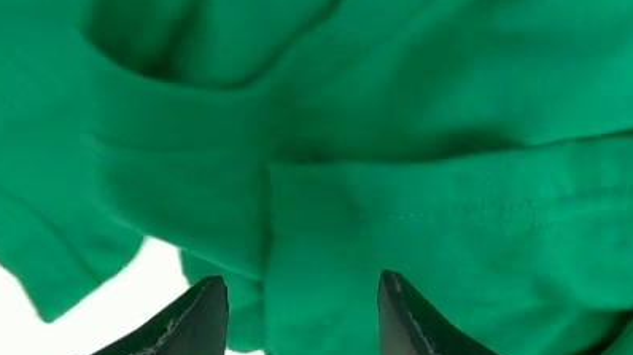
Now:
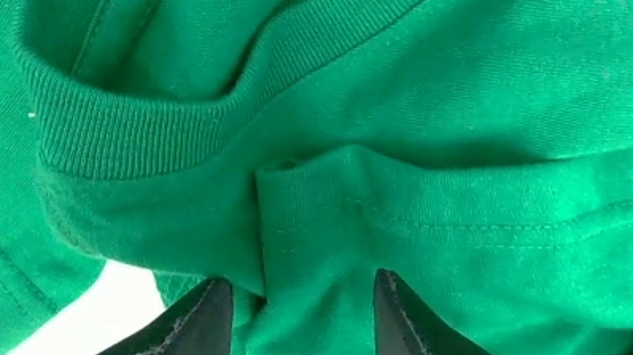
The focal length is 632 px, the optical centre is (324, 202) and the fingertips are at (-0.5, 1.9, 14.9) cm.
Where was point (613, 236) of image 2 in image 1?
[587, 220]
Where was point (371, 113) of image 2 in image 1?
[373, 110]
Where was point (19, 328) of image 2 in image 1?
[70, 297]
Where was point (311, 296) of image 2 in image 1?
[320, 279]
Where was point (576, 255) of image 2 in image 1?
[558, 234]
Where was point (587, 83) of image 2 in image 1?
[557, 81]
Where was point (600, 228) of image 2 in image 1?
[576, 211]
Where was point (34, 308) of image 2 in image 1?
[82, 279]
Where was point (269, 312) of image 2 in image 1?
[280, 293]
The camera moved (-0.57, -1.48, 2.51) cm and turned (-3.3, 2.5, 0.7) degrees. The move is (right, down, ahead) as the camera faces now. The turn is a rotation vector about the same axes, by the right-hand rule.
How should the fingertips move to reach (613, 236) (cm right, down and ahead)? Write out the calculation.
In image 1: (587, 220)
Lens distortion: small
With the camera's turn undone = (587, 220) rotated by (3.3, -2.5, -0.7) degrees = (555, 181)
Disparity in x = 555 - 613 = -58 px
Pixels from centre = 555 - 324 = 231 px
Depth = (focal length * move right - pixels from centre * move ahead) / disparity = (632 * (-0.57) - 231 * 2.51) / (-58) = (-360.24 - 579.81) / (-58) = -940.05 / (-58) = 16.2 cm
Right of the camera = (x - centre x) * depth / focal length = (613 - 324) * 16.2 / 632 = 7.4 cm
Down from the camera = (y - centre y) * depth / focal length = (236 - 202) * 16.2 / 632 = 0.9 cm
Offset = (right, down, depth) - fingertips = (7.4, 0.9, 16.2) - (-0.5, 1.9, 14.9) = (7.9, -1.0, 1.3) cm
If I closed now, would that point be between the fingertips? no
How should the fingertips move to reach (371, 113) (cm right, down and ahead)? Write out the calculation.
In image 1: (373, 110)
Lens distortion: small
With the camera's turn undone = (373, 110) rotated by (3.3, -2.5, -0.7) degrees = (344, 72)
Disparity in y = 72 - 113 = -41 px
Pixels from centre = 72 - 202 = -130 px
Depth = (focal length * move down - pixels from centre * move ahead) / disparity = (632 * (-1.48) - (-130) * 2.51) / (-41) = (-935.36 - (-326.3)) / (-41) = -609.06 / (-41) = 14.9 cm
Right of the camera = (x - centre x) * depth / focal length = (371 - 324) * 14.9 / 632 = 1.1 cm
Down from the camera = (y - centre y) * depth / focal length = (113 - 202) * 14.9 / 632 = -2.1 cm
Offset = (right, down, depth) - fingertips = (1.1, -2.1, 14.9) - (-0.5, 1.9, 14.9) = (1.6, -4.0, 0.0) cm
If I closed now, would that point be between the fingertips? no
